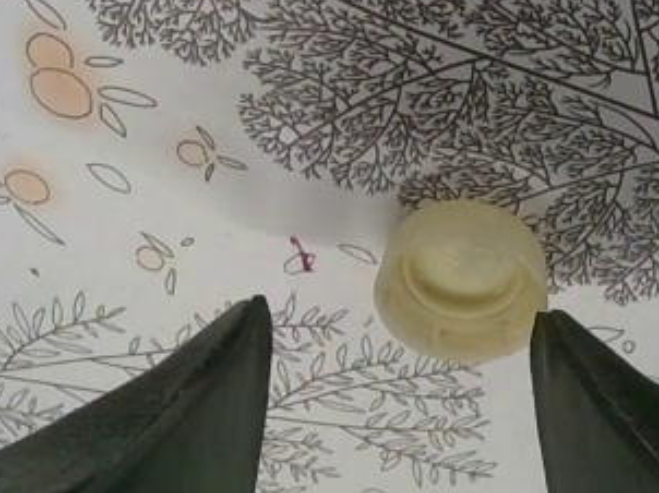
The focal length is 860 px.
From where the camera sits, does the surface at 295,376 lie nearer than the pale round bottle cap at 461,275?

No

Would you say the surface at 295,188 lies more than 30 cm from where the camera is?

No

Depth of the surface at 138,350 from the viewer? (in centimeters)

19.2 cm

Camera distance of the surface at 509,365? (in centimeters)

17.3 cm

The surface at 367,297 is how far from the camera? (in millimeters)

169 mm

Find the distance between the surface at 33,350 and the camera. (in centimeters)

19.9 cm

